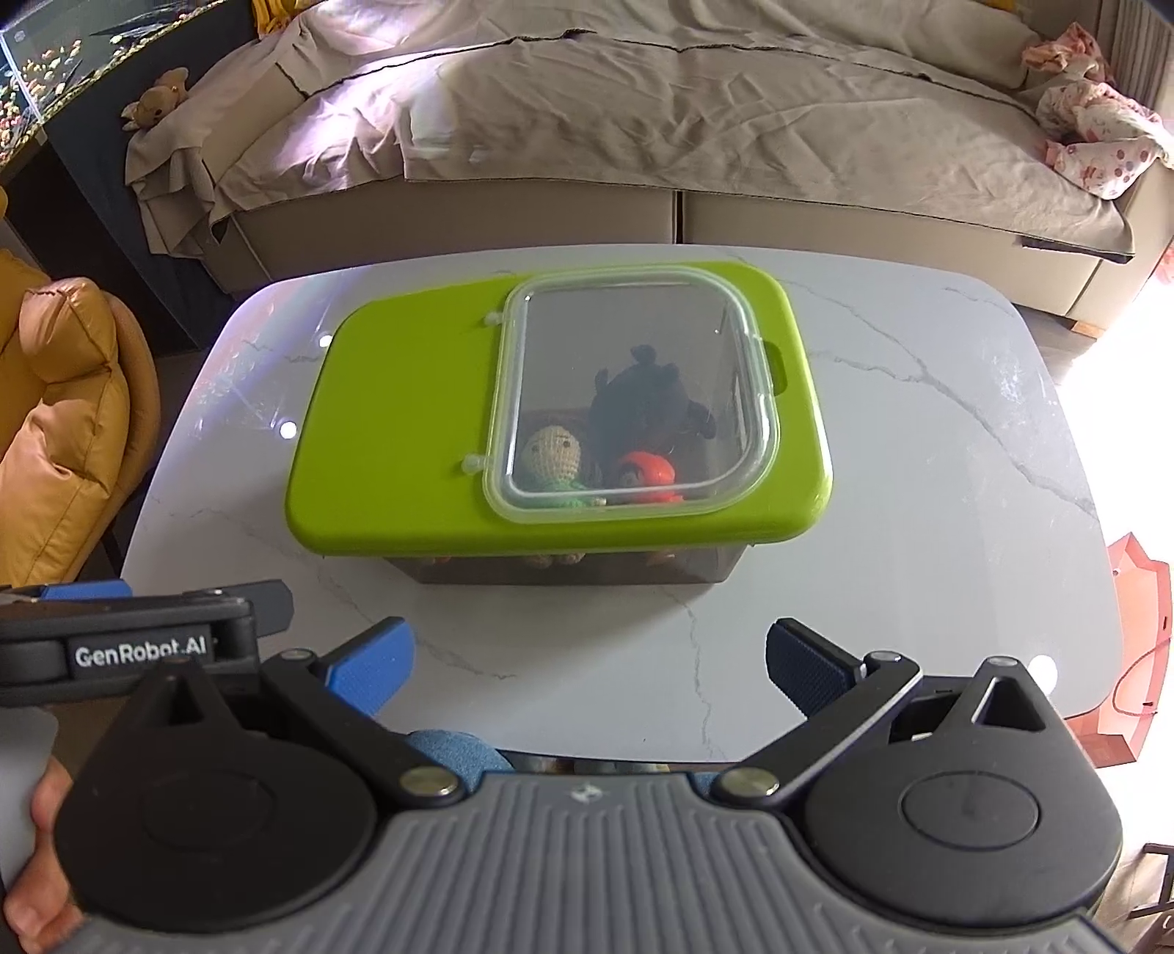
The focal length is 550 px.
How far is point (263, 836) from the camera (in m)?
0.04
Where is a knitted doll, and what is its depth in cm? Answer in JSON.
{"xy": [555, 457], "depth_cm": 33.7}
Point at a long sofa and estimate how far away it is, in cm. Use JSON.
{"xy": [661, 124], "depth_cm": 81.8}
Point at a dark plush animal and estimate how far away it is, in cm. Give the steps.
Position in the image: (644, 401)
Endpoints: (588, 424), (684, 388)
Size in pixels = sqrt((684 - 588)**2 + (424 - 388)**2) = 103 px
Physical size ~ 6.7 cm
Depth = focal length * physical size / size in pixels = 550 * 6.7 / 103 = 35.8 cm
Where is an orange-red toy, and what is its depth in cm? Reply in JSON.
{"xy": [644, 470], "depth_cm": 32.6}
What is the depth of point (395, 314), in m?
0.42
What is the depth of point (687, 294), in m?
0.38
